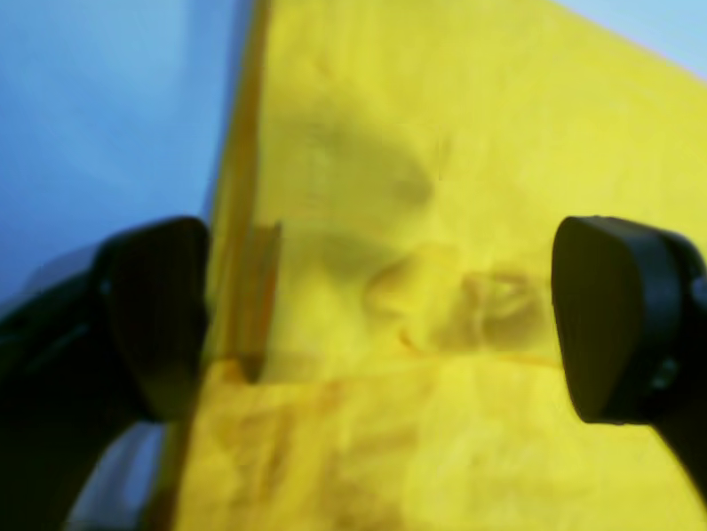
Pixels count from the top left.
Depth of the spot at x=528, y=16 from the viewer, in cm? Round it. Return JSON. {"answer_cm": 15}
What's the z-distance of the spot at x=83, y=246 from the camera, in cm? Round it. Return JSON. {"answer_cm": 11}
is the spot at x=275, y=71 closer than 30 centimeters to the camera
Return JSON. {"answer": true}
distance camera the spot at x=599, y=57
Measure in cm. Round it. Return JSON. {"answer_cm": 15}
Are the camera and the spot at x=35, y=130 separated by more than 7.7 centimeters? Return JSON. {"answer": true}
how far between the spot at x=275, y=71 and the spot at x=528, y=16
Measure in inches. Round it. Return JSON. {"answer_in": 3}
